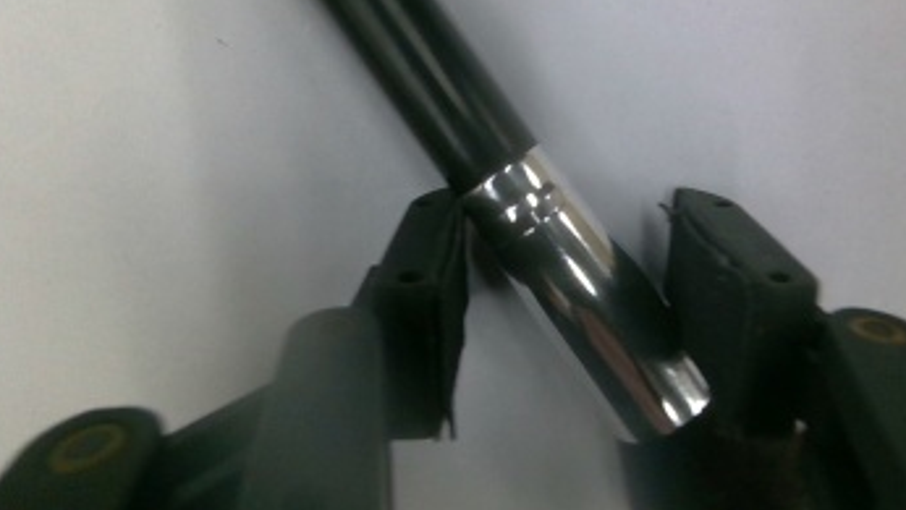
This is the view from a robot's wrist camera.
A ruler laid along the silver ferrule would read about 0.048m.
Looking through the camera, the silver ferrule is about 0.093m away.
